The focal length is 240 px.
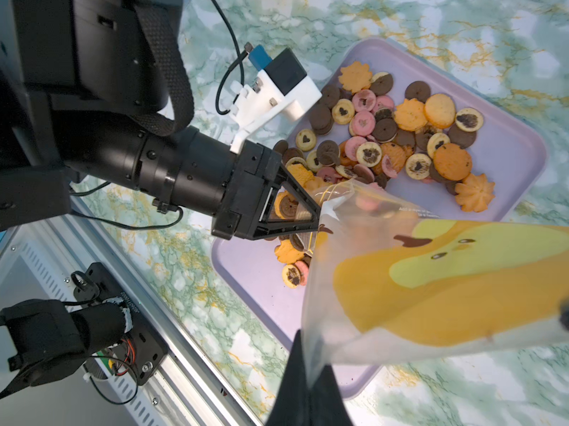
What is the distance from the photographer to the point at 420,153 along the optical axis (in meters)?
0.287

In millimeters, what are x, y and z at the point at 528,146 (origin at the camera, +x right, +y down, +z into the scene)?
(288, -73, 260)

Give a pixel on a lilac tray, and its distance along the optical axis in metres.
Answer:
[514, 155], 0.263 metres

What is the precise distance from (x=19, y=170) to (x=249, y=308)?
0.878 ft

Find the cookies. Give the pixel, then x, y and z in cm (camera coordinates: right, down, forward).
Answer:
[389, 140], at (13.6, -8.7, 29.7)

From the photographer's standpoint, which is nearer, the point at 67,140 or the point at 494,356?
the point at 67,140

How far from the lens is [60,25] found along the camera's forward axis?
4.34 inches

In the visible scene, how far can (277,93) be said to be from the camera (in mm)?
192

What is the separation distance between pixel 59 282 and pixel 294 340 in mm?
576

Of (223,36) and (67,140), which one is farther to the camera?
(223,36)

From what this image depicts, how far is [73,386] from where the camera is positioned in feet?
1.439

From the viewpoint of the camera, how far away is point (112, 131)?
157 millimetres

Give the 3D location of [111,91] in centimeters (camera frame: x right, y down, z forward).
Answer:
(-9.0, -6.0, 13.1)

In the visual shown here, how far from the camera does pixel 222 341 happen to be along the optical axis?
0.364 meters

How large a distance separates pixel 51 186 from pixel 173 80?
0.085 meters

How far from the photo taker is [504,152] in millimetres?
267

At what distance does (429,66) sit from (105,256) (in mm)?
590

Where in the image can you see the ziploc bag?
(425, 287)

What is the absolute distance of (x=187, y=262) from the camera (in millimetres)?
394

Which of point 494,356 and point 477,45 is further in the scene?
point 477,45
